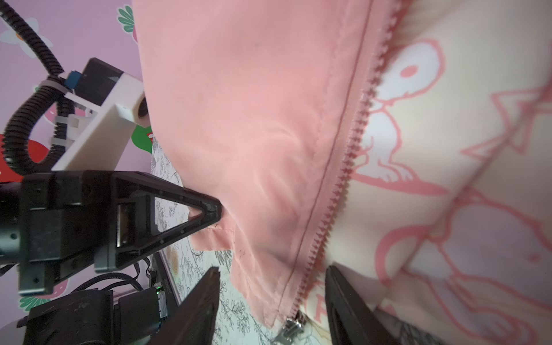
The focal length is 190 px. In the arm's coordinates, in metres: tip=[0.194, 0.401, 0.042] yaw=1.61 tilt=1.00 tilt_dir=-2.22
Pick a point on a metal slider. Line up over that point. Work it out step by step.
Metal slider: at (291, 328)
Going straight down, the gripper lands at: (288, 271)
Gap right in the picture ≈ -0.010 m
Gap up in the picture ≈ -0.037 m
Picture right, in the arm's axes = (cos(yaw), sin(yaw)) = (cos(1.61), sin(1.61)) = (-0.039, 0.999)
Picture up, in the arm's axes = (-sin(yaw), cos(yaw)) = (-0.999, -0.039)
Move = gap right * picture right + gap up * picture up = -0.010 * (-0.039, 0.999) + (-0.037) * (-0.999, -0.039) = (0.037, -0.009) m
Target = tip + move = (0.194, 0.401) + (0.037, -0.009) = (0.231, 0.392) m
Length of the move = sqrt(0.037^2 + (-0.009)^2) = 0.038 m
Lined up before the move (within 0.02 m)? 0.038 >= 0.02, so no
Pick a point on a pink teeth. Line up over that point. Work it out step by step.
Pink teeth: at (348, 170)
Going straight down, the gripper lands at: (288, 271)
Gap right in the picture ≈ 0.036 m
Gap up in the picture ≈ 0.048 m
Picture right, in the arm's axes = (cos(yaw), sin(yaw)) = (cos(1.61), sin(1.61)) = (-0.039, 0.999)
Picture up, in the arm's axes = (-sin(yaw), cos(yaw)) = (-0.999, -0.039)
Move = gap right * picture right + gap up * picture up = 0.036 * (-0.039, 0.999) + 0.048 * (-0.999, -0.039) = (-0.049, 0.034) m
Target = tip + move = (0.194, 0.401) + (-0.049, 0.034) = (0.145, 0.435) m
Length of the move = sqrt((-0.049)^2 + 0.034^2) = 0.060 m
Lined up before the move (within 0.02 m)? 0.060 >= 0.02, so no
